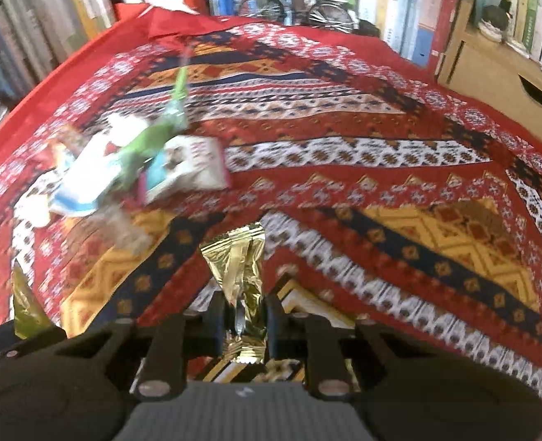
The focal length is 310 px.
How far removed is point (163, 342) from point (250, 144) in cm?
23.7

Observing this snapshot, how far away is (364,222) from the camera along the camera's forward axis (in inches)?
9.65

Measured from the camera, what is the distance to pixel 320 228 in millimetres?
243

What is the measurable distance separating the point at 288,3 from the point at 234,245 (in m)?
0.399

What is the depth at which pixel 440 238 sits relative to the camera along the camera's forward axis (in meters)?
0.234

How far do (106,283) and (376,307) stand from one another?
21.9 centimetres

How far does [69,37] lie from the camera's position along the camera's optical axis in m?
0.398

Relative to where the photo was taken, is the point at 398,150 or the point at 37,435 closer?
the point at 37,435

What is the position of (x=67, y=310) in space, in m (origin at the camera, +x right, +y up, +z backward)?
(-0.179, -0.080, -0.220)

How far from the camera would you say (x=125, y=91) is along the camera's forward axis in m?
0.344

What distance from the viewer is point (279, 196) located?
0.259 m

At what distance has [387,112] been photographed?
1.001ft

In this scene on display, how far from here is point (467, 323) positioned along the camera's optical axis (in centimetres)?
19.8

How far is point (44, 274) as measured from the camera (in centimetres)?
23.8

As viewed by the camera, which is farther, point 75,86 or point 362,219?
point 75,86

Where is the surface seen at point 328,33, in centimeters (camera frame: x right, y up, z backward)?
(8.1, 25.1, -35.4)

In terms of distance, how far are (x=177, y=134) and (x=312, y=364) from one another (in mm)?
261

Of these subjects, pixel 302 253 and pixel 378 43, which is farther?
pixel 378 43

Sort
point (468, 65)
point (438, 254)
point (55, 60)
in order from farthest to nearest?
point (55, 60) > point (468, 65) > point (438, 254)

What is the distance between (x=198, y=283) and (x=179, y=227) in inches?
2.01

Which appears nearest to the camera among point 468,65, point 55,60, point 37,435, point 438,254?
point 37,435

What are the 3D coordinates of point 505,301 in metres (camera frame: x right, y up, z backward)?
(0.204, -0.067, -0.202)

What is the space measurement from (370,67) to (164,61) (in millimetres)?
271
